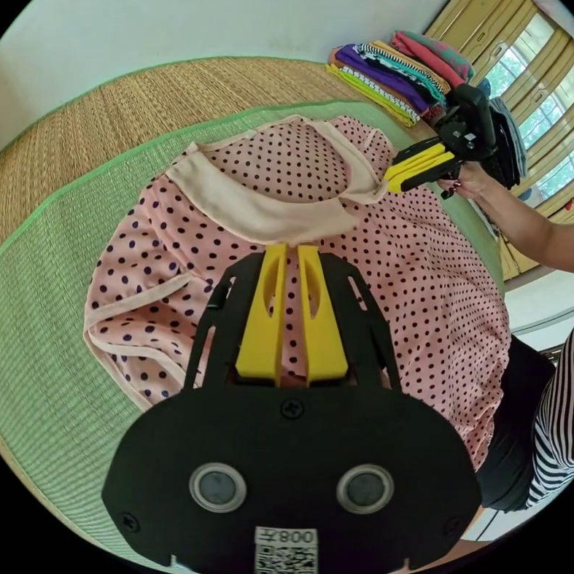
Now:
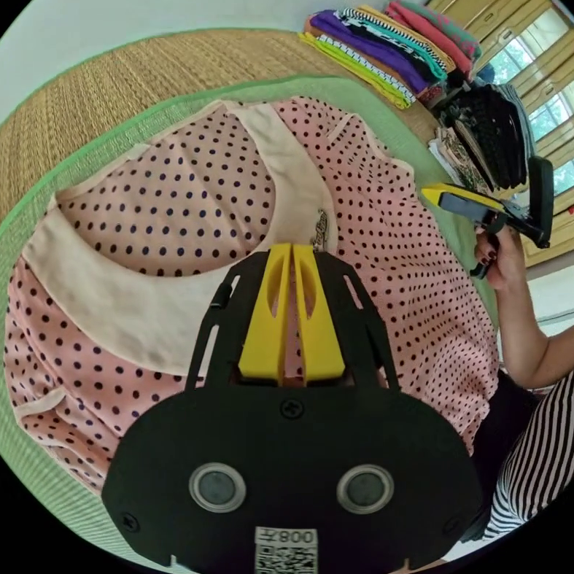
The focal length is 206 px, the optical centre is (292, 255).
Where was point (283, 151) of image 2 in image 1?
[338, 149]
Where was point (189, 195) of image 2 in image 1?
[288, 164]
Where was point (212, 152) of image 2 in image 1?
[298, 142]
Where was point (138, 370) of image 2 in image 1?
hidden
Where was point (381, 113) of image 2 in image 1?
[394, 130]
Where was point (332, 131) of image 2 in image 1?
[366, 140]
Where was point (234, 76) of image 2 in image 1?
[293, 97]
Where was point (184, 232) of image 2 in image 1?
[290, 184]
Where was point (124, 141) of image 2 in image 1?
[234, 126]
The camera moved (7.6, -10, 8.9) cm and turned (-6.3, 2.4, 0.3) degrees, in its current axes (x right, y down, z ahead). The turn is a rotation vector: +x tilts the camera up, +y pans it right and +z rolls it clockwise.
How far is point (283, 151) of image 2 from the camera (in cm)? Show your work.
In image 1: (338, 149)
Lens distortion: too large to triangulate
Estimated depth: about 21.2 cm
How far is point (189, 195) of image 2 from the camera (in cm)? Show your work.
In image 1: (288, 164)
Lens distortion: too large to triangulate
Estimated depth: about 16.3 cm
